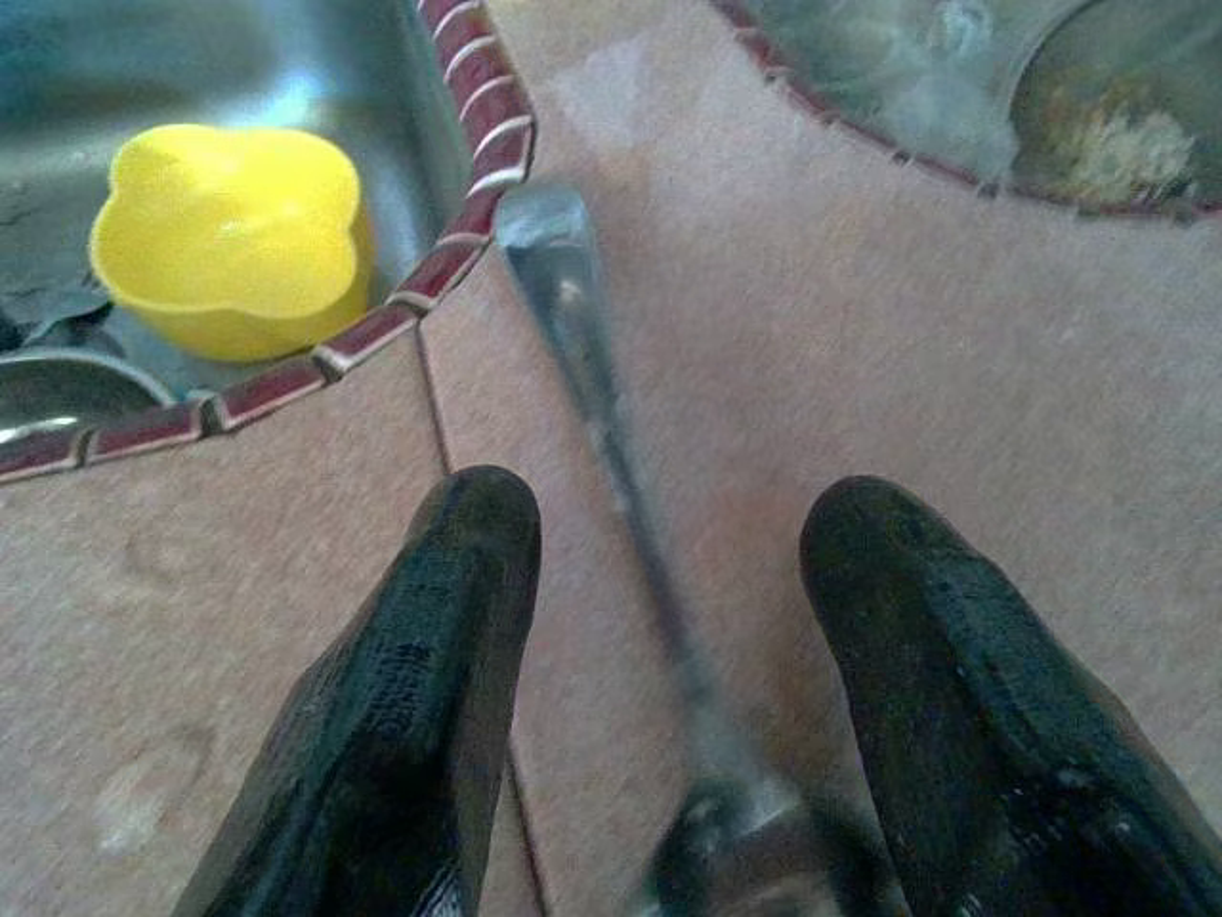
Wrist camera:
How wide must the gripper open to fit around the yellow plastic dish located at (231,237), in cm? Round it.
11
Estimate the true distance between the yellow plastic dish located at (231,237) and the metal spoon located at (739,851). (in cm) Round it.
31
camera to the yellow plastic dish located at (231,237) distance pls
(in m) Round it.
0.31
